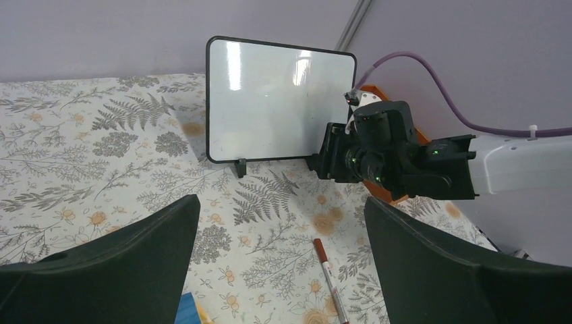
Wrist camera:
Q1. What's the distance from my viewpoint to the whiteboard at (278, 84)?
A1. 0.522 metres

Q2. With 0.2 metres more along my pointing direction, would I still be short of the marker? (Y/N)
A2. N

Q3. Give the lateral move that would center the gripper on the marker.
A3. right: 0.055 metres

